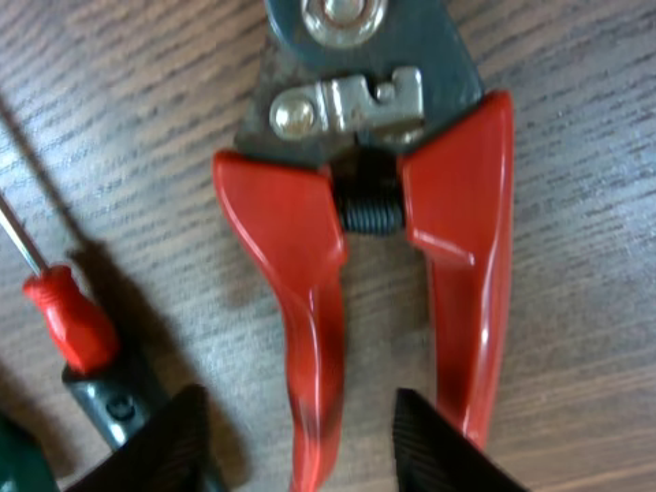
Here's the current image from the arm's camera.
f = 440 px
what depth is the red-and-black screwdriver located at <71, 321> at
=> 9.3 cm
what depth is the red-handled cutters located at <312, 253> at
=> 8.1 cm
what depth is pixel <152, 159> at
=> 8.8 cm
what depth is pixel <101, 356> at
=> 9.7 cm
